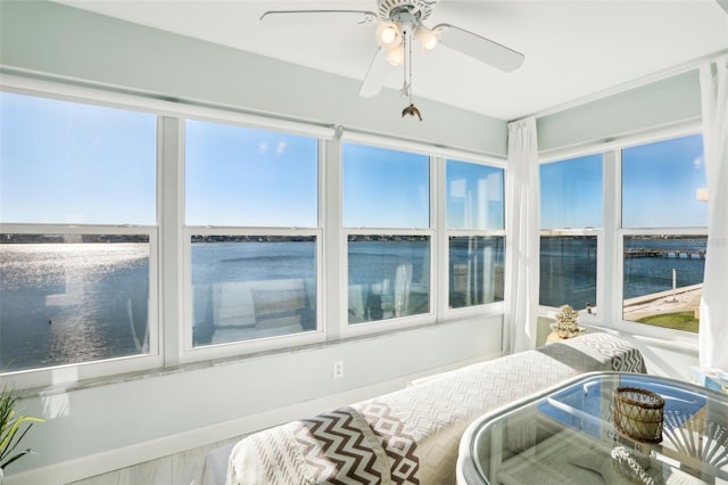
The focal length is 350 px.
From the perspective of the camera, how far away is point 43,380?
1800mm

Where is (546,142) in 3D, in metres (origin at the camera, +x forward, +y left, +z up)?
(3.32, -1.75, 0.95)

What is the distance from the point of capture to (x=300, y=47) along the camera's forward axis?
7.11 feet

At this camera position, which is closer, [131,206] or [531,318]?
[131,206]

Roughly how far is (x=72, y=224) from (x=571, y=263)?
12.6 ft

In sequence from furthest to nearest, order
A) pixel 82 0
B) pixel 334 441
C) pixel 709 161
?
pixel 709 161 → pixel 82 0 → pixel 334 441

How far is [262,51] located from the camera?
2.24m

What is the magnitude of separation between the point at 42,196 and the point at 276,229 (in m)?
1.25

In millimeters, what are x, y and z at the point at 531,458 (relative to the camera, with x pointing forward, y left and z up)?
(1048, -507, -652)

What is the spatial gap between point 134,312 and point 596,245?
3601mm

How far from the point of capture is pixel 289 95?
2385 mm

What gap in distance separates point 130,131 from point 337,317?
70.1 inches

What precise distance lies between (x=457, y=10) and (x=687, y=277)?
2.54 metres

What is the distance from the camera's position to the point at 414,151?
2.95m

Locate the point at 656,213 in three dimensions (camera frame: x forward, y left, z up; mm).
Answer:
(2744, -2319, 230)

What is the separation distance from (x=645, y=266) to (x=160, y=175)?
3629mm

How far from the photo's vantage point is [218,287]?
2.28 m

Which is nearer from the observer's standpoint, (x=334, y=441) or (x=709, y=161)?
(x=334, y=441)

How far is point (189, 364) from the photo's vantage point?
6.88 feet

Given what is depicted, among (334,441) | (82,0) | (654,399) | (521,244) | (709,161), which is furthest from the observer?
(521,244)

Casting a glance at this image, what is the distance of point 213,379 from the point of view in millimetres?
2135

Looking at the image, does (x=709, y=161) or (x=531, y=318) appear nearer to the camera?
(x=709, y=161)

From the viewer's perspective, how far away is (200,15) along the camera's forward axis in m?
1.86
